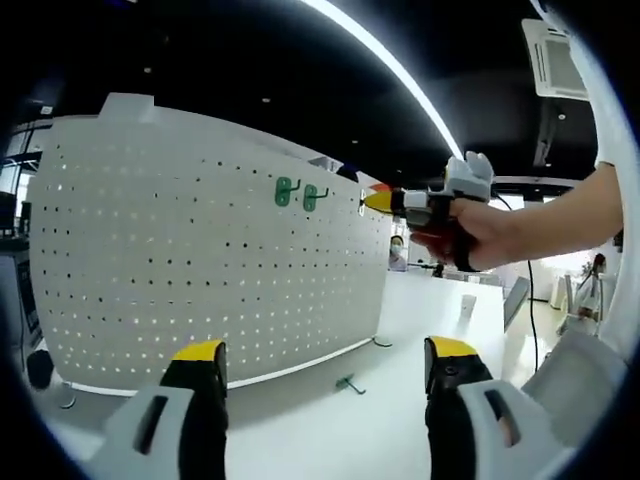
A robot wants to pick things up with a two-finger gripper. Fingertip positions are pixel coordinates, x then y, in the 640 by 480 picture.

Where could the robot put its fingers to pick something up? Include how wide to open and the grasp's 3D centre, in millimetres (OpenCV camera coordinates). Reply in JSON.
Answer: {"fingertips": [[333, 377], [358, 386]], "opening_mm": 49, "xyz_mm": [40, 245, 317]}

